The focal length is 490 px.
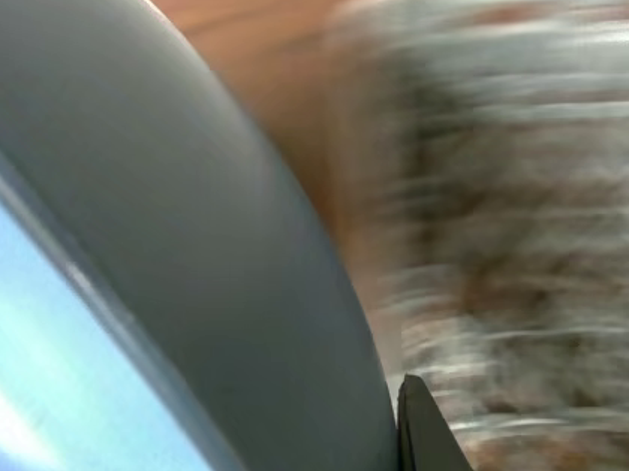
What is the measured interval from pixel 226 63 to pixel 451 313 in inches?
11.23

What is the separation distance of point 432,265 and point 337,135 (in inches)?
5.29

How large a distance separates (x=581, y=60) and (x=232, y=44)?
290 millimetres

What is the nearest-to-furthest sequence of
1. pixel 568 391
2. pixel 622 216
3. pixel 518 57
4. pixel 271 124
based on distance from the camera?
pixel 568 391 < pixel 622 216 < pixel 518 57 < pixel 271 124

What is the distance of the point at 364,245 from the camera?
1.159ft

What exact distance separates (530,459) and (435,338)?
95 mm

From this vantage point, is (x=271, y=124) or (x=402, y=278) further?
(x=271, y=124)

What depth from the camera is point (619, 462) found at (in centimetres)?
27.7

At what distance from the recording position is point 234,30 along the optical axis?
1.460ft

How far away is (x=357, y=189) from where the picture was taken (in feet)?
1.212

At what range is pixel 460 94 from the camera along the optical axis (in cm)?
37.5

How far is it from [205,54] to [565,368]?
38.3 centimetres

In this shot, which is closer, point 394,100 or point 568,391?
point 568,391

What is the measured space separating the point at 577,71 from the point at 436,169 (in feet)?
0.427

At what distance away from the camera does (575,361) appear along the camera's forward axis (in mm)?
301

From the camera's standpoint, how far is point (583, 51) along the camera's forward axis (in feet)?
1.116

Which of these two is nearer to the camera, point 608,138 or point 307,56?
point 608,138

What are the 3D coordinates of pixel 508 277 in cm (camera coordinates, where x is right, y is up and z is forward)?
(13.6, -2.9, 32.7)

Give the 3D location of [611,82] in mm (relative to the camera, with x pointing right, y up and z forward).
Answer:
(225, 116, 343)

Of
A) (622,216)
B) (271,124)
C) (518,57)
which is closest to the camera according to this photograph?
(622,216)

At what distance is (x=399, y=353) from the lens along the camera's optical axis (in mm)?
325

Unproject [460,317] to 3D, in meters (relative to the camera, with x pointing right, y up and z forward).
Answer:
(0.100, -0.056, 0.321)

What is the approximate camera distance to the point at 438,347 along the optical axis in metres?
0.315
